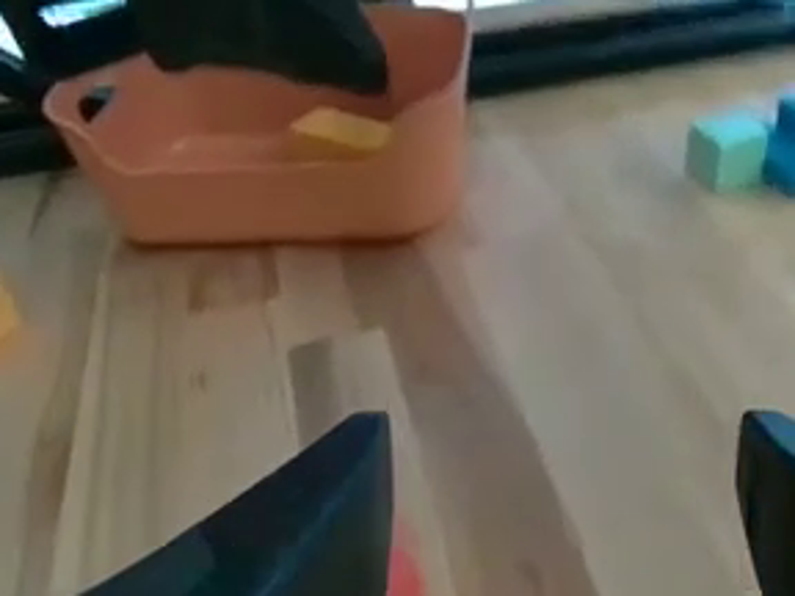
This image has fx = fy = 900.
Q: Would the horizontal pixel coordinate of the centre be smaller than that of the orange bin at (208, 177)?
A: no
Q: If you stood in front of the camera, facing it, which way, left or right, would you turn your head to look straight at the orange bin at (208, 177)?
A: right
